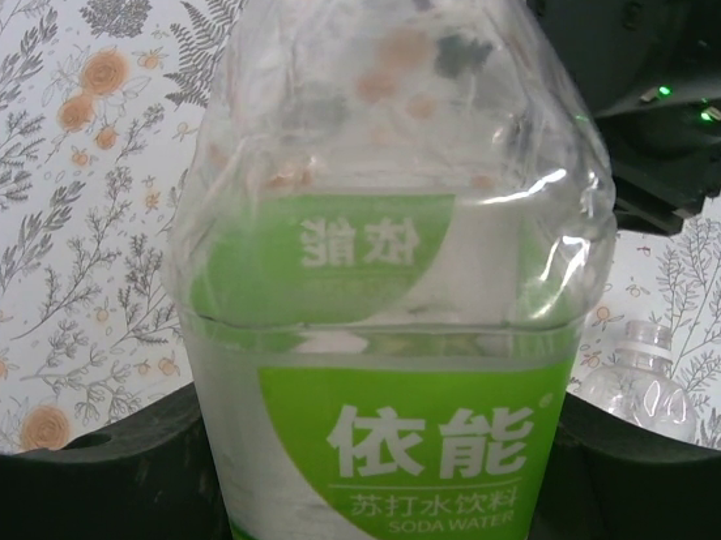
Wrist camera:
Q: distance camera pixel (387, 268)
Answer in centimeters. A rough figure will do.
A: 7 cm
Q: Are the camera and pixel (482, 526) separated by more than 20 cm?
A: no
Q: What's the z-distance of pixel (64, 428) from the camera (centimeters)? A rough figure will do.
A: 39 cm
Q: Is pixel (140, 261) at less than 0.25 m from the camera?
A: no
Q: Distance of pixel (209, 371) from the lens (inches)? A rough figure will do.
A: 3 in
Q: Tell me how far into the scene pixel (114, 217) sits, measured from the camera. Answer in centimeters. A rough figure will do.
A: 41 cm
